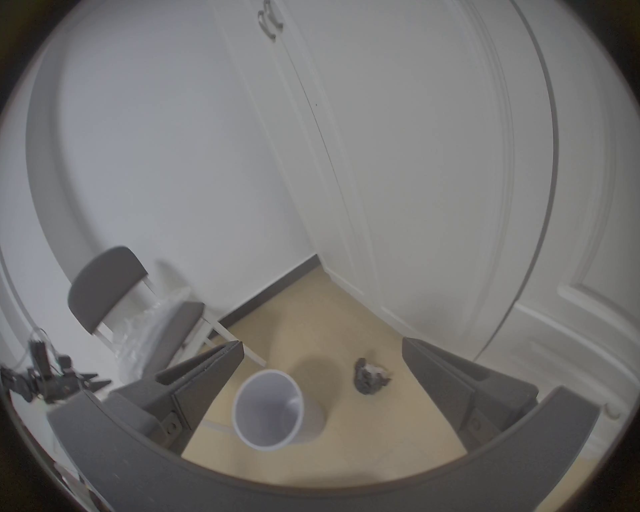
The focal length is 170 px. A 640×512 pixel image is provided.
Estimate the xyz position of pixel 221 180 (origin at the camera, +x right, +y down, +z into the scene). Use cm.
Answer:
(-49.6, -37.9, 74.9)

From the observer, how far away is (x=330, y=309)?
0.867 meters

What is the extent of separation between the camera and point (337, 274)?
0.835 meters

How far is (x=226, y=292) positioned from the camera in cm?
94.0

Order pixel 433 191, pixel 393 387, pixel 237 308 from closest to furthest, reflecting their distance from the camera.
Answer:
pixel 433 191
pixel 393 387
pixel 237 308

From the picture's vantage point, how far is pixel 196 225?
75.5cm

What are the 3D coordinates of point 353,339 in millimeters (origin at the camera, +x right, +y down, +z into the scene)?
(145, 359, 687)

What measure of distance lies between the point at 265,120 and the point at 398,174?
1.840 feet

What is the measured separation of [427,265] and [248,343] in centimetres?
94.7

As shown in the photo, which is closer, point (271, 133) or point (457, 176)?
point (457, 176)

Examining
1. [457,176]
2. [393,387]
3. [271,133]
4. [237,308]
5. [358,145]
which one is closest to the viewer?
[457,176]

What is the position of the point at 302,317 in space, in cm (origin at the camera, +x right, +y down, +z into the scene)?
(-9.4, 33.1, 88.8)

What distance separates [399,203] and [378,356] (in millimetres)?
576

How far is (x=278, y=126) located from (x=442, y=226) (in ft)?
1.843

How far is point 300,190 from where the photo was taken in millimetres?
640

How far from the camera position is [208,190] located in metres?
0.734

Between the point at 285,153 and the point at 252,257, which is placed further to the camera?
the point at 252,257

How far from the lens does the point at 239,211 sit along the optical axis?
0.847 m

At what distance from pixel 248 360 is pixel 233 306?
1.196ft

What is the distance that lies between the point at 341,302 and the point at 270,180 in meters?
0.756

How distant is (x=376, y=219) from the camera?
0.376 m

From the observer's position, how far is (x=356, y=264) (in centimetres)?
59.8

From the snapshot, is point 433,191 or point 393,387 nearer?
point 433,191
